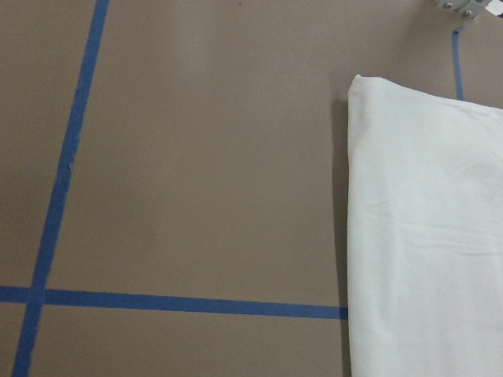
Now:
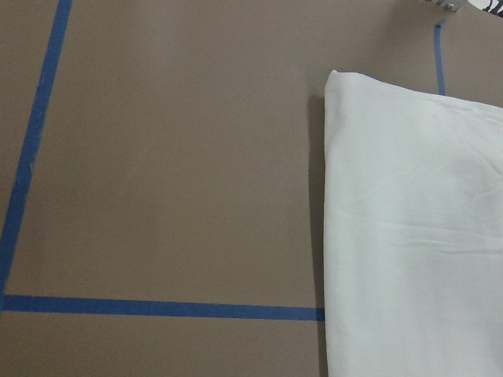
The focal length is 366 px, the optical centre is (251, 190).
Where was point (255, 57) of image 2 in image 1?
[280, 62]
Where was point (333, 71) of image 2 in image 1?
[357, 76]
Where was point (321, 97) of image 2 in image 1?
[345, 101]
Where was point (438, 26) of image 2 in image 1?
[456, 32]
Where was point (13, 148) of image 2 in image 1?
[54, 149]
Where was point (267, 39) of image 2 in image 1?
[292, 45]
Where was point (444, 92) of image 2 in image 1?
[462, 97]
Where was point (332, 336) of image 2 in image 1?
[355, 334]
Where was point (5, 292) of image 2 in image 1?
[46, 286]
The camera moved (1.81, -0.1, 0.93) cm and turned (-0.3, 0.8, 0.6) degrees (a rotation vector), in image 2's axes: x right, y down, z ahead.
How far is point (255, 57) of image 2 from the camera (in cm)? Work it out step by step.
Same point in image 1: (280, 62)
Lens distortion: small
Without the rotation = (280, 62) rotated by (0.3, -0.8, -0.6) degrees = (274, 60)
Disparity in x = 274 − 255 = 19 px
Pixels from centre = 274 − 251 = 23 px
Depth = (focal length × move right − pixels from centre × move ahead) ÷ disparity = (366 × 1.81 − 23 × 0.93) ÷ 19 = (662.46 − 21.39) ÷ 19 = 641.07 ÷ 19 = 33.7 cm
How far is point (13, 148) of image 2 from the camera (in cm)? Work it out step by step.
Same point in image 1: (54, 149)
Lens distortion: small
Without the rotation = (54, 149) rotated by (0.3, -0.8, -0.6) degrees = (47, 149)
Disparity in x = 47 − 13 = 34 px
Pixels from centre = 47 − 251 = -204 px
Depth = (focal length × move right − pixels from centre × move ahead) ÷ disparity = (366 × 1.81 − (-204) × 0.93) ÷ 34 = (662.46 − (-189.72)) ÷ 34 = 852.18 ÷ 34 = 25.1 cm
